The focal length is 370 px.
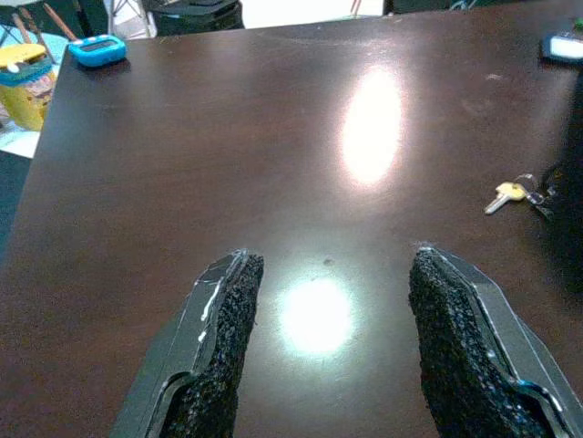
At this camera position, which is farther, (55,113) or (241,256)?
(55,113)

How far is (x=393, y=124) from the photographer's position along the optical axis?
0.396 metres

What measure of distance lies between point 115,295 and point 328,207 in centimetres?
16.9

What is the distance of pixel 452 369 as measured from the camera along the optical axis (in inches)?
2.91

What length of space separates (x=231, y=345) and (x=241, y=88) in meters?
0.422

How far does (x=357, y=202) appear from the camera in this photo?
309 millimetres

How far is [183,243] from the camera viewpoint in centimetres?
27.9

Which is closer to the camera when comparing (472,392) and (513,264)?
(472,392)

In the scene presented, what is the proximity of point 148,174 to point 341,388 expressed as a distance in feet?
0.808

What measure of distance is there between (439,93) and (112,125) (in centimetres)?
37.7

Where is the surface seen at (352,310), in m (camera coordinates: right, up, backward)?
(0.037, -0.059, -0.236)

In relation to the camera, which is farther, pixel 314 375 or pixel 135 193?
pixel 135 193

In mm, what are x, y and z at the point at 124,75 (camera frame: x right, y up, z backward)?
(-221, 186, -482)

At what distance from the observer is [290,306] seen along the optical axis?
0.784 ft

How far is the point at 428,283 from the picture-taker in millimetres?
91

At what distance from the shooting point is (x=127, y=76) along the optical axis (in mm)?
480

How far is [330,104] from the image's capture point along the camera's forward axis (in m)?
0.427

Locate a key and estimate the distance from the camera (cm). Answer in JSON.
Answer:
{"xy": [506, 192], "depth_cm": 31.0}
